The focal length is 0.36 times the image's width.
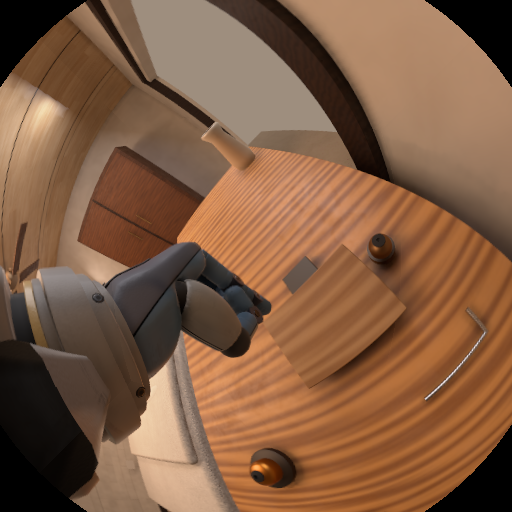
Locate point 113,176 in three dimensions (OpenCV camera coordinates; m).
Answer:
(-1.880, -1.049, 1.766)

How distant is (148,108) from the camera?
6.244ft

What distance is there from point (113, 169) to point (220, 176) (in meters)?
1.85

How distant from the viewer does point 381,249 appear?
207mm

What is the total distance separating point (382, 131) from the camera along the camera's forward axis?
29.6cm

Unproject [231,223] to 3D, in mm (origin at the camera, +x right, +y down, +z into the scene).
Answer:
(-80, -106, 591)

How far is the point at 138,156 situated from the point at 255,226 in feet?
8.69

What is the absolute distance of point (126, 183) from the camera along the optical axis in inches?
74.92

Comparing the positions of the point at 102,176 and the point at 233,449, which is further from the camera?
the point at 102,176

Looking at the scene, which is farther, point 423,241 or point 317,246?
point 317,246

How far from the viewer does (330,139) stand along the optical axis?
189.2 centimetres

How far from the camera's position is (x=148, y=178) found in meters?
2.00

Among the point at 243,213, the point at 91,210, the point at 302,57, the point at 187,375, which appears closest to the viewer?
the point at 302,57

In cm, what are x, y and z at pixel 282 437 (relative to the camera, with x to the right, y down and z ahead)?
(4.3, 29.4, 19.3)

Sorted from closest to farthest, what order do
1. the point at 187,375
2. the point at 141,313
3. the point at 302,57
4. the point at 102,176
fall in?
the point at 141,313
the point at 302,57
the point at 187,375
the point at 102,176

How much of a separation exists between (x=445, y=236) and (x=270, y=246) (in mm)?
345

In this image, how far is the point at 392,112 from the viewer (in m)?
0.22

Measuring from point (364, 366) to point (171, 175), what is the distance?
3108 mm

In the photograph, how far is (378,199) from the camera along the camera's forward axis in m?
0.27

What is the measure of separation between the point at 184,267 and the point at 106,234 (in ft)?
9.94

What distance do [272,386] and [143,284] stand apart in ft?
0.97

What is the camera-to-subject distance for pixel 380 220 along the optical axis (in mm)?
251

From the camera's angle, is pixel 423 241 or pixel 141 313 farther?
pixel 423 241
